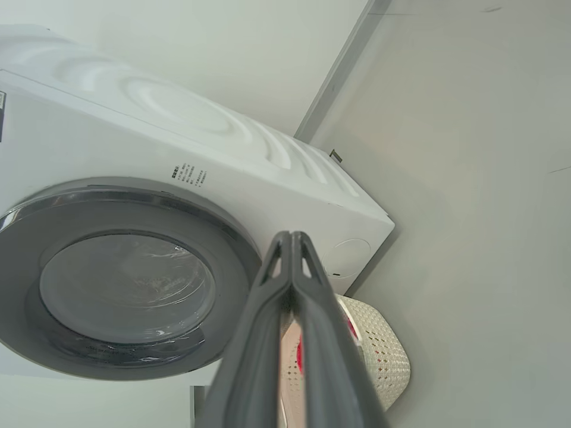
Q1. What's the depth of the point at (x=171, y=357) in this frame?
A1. About 58.2 cm

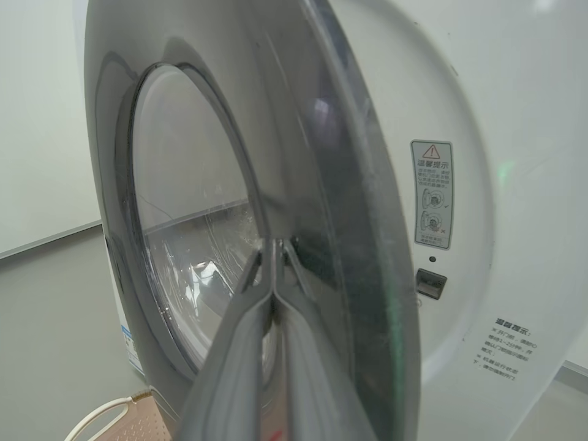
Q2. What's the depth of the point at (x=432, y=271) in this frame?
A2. About 23.7 cm

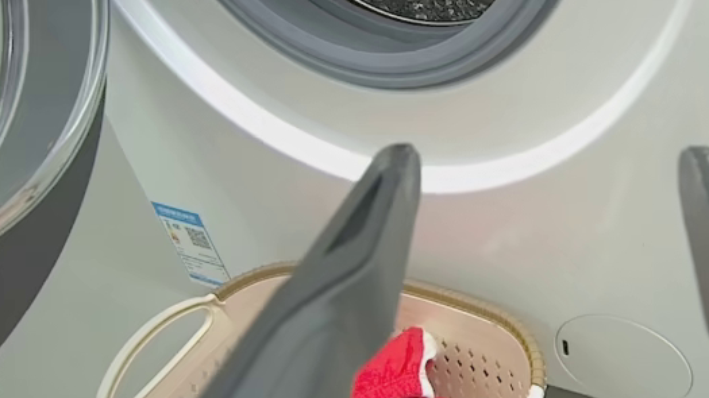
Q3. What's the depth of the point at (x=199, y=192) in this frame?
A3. About 62.3 cm

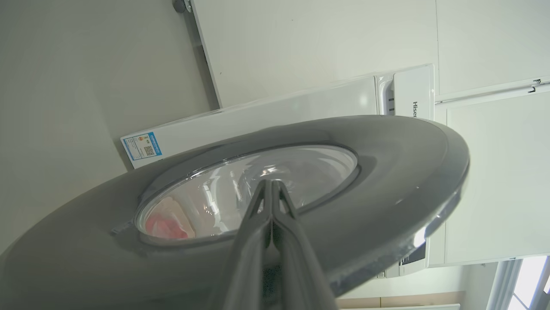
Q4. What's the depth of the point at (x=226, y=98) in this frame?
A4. About 74.4 cm

